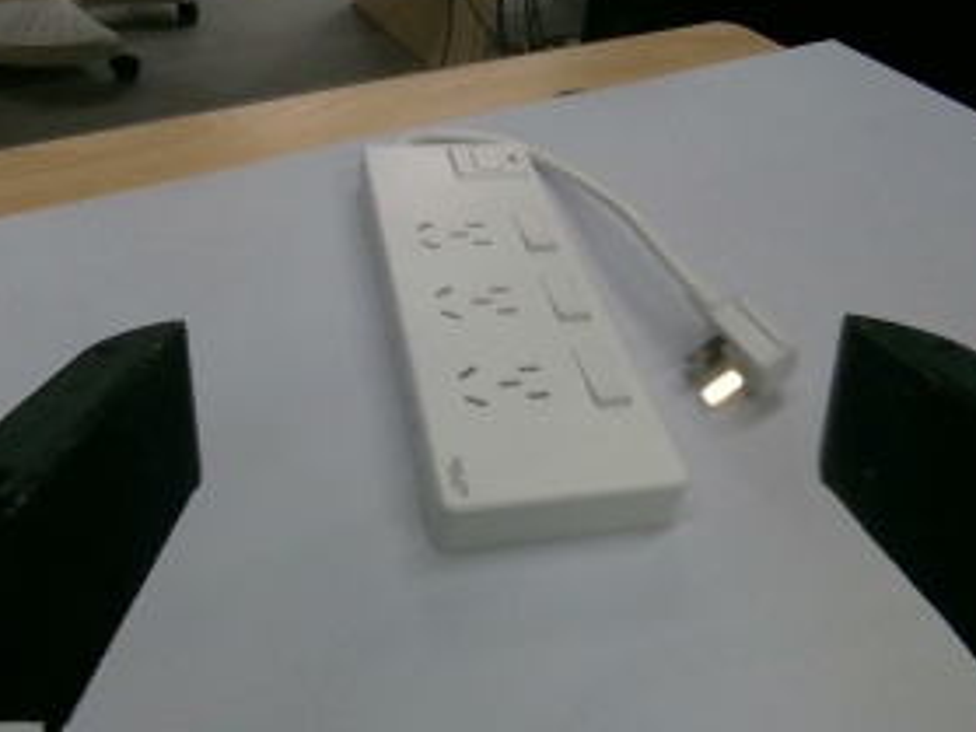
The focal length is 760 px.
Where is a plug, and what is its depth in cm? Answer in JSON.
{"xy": [743, 358], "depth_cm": 29.7}
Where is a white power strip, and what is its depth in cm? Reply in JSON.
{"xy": [547, 460], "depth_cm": 25.0}
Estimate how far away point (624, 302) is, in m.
0.351
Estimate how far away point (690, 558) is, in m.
0.254
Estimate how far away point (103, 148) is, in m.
0.438
